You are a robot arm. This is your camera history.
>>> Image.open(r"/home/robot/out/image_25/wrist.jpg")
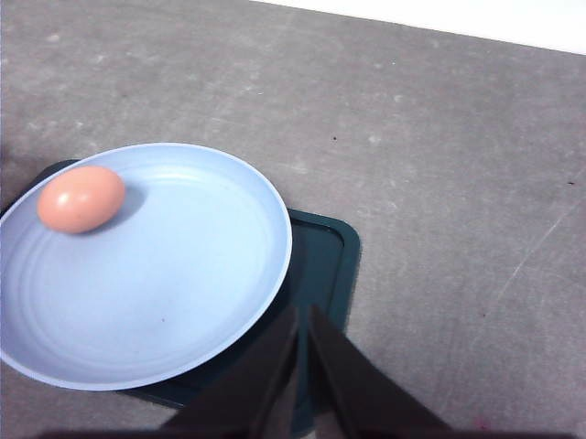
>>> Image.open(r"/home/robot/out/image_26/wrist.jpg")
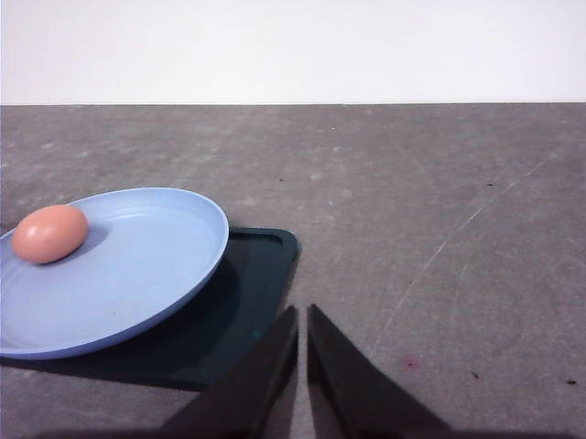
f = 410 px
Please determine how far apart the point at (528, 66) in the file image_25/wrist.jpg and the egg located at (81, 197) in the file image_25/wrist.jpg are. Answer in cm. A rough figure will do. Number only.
54
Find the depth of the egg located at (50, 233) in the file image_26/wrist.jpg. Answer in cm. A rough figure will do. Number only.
33
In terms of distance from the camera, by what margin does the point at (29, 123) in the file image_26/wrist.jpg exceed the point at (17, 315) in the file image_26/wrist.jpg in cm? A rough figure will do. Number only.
41
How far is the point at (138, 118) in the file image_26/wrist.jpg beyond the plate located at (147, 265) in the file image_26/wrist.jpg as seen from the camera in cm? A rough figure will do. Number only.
36
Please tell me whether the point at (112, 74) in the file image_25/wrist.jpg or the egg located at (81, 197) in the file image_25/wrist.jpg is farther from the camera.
point at (112, 74) in the file image_25/wrist.jpg
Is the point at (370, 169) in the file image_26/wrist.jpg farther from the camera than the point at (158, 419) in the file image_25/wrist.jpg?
Yes.
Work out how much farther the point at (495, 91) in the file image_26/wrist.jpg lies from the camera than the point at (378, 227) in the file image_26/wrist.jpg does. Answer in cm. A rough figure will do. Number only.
27
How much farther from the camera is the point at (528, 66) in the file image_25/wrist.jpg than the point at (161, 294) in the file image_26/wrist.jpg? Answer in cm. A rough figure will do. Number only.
23
